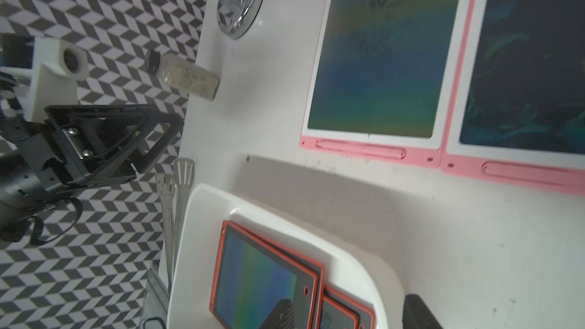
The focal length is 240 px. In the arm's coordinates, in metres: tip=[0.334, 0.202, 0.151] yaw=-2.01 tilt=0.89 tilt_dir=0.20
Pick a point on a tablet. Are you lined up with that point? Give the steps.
Tablet: at (257, 276)
Spot straight below the gripper: (424, 265)
Offset right in the image ~ -0.214 m
Offset up in the image ~ -0.031 m
Image right, in the arm's axes = (cos(yaw), sin(yaw)) = (cos(-2.01), sin(-2.01)) = (-0.425, -0.905)
Image up, in the arm's axes = (-sin(yaw), cos(yaw)) = (0.905, -0.425)
Move = offset right * image right + offset up * image up = -0.214 * (-0.425, -0.905) + (-0.031) * (0.905, -0.425) = (0.063, 0.207) m
New position = tip + move = (0.334, 0.202) + (0.063, 0.207) = (0.397, 0.409) m
Length of the move = sqrt(0.063**2 + 0.207**2) = 0.216 m
Lined up (within 0.02 m)? 0.216 >= 0.02, so no
